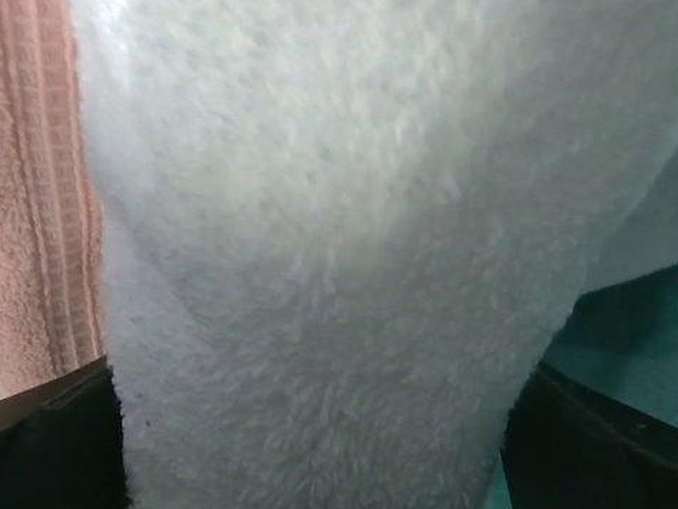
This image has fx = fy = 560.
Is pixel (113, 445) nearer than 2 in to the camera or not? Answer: no
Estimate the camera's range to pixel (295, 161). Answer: about 7.1 cm
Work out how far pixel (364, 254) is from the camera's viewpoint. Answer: about 7.6 cm
